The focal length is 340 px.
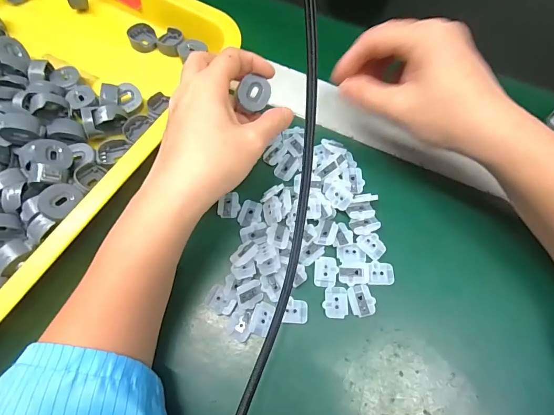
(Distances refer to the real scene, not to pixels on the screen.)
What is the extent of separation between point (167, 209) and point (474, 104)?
0.188m

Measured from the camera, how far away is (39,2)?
373 millimetres

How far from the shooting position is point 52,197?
0.240 m

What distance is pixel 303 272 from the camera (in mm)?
247

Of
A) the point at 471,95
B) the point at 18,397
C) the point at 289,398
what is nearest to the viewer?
the point at 18,397

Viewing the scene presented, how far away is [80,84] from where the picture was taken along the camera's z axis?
307 millimetres

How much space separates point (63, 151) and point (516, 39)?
58.2 cm

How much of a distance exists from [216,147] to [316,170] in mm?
102

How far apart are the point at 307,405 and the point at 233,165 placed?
16.5cm

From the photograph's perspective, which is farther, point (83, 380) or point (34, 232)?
point (34, 232)

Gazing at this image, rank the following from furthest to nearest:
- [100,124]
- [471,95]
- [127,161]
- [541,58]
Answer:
1. [541,58]
2. [100,124]
3. [127,161]
4. [471,95]

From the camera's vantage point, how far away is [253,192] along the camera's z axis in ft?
0.899

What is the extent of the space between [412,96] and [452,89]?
0.88 inches

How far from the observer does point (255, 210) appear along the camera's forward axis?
0.268 metres

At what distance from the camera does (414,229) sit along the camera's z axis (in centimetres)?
27.2

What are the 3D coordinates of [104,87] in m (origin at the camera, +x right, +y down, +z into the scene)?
(-0.144, -0.100, 0.284)

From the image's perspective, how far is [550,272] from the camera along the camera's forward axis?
0.234 metres

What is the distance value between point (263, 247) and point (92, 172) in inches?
5.93

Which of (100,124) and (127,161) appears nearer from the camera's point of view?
(127,161)

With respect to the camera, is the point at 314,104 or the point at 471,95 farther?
the point at 471,95

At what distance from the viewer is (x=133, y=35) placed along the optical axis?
338 millimetres

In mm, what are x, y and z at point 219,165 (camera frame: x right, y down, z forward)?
(-34, -25, 204)

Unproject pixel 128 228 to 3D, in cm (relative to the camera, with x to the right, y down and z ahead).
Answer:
(-8.5, 1.2, 19.4)
